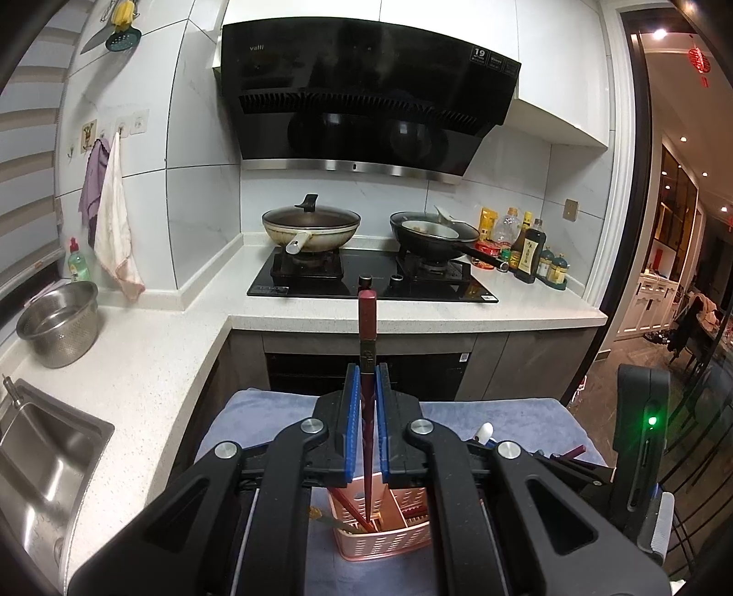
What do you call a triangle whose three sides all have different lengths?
A scalene triangle
How far back from the lens is the stove at pixel <338, 284> (inches)? Reply in plain English.
The distance from the camera to the stove at pixel <338, 284> is 33.1 inches.
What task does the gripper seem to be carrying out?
It seems to be putting chopsticks into a small basket or taking them out.
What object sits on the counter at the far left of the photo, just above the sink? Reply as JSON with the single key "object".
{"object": "metal pot"}
Depth check: which is nearer the camera, the spot at <232, 118> or the spot at <365, 381>? Reply in plain English.
In this photo, of the spot at <232, 118> and the spot at <365, 381>, the one closer to the camera is the spot at <365, 381>.
In three-dimensional space, how far apart are the spot at <371, 172> and the spot at <400, 240> (inches)? Reply in plain English.
The spot at <400, 240> lies at a distance from the spot at <371, 172> of about 12.7 inches.
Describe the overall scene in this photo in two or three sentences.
This is a wide-angle view of a home kitchen with white counters, light tiled walls, a black range hood and cookware on the hob. In the foreground, a dark robotic gripper works above a surface covered with a blue-grey cloth. A doorway on the right opens onto another room with warm lighting.
Give the 3D distance separating the spot at <232, 118> and the stove at pixel <338, 284>. (in inches) Reply in plain English.
Straight-line distance, the spot at <232, 118> to the stove at pixel <338, 284>: 27.9 inches.
